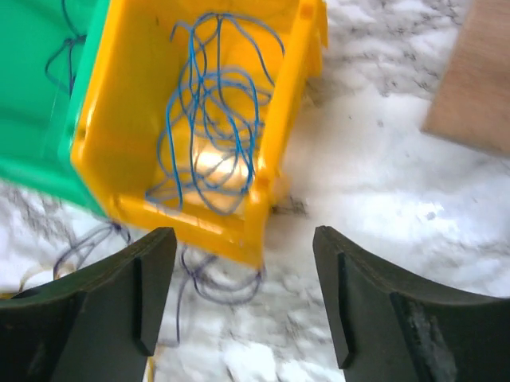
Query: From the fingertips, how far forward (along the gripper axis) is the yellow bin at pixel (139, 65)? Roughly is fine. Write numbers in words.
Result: one hundred thirteen millimetres
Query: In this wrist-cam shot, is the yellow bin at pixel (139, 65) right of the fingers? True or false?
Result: false
